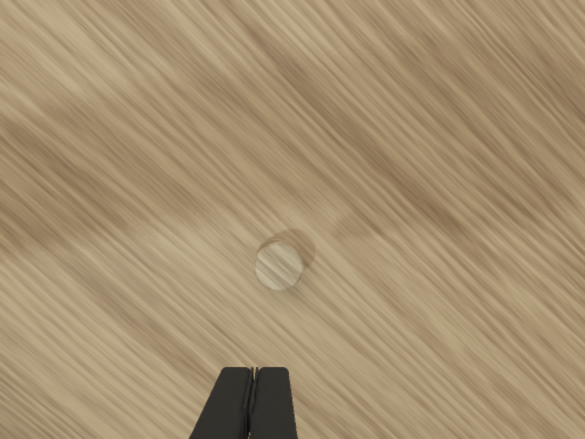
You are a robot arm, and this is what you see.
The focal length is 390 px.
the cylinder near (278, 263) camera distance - 23.6 centimeters
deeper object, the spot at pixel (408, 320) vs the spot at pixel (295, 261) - the spot at pixel (408, 320)
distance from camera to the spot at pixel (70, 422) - 27.4 centimeters
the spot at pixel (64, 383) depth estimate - 27.1 centimeters
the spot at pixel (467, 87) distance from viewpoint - 25.7 centimeters
